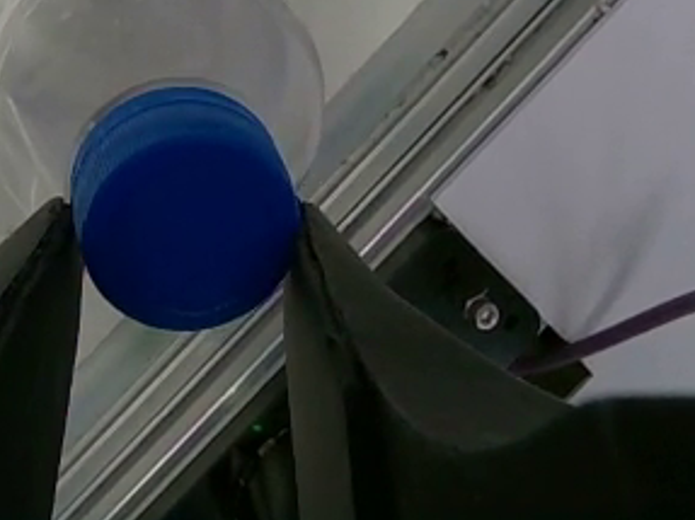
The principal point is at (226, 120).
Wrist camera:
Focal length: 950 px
Prompt: How is the bottle positioned relative to the camera? Give its x, y, z in inches, where the axes are x right, y down, z forward.
Response: [-0.4, -0.2, 5.5]

